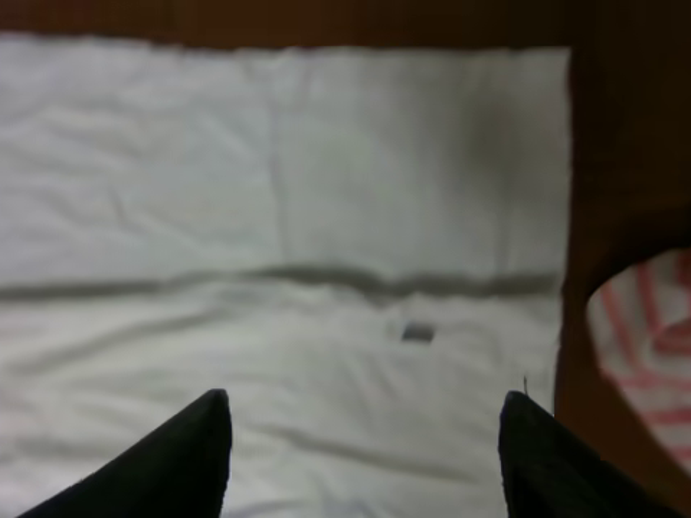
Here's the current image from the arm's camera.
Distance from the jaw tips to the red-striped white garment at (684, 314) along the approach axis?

Roughly 12.8 cm ahead of the tips.

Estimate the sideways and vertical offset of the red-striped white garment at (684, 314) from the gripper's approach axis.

The gripper should go 15.8 cm right and 5.1 cm down.

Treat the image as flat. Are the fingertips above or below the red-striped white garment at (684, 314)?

The fingertips appear below the red-striped white garment at (684, 314) in the image.

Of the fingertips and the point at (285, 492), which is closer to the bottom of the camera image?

The point at (285, 492) is closer to the bottom edge than the fingertips.

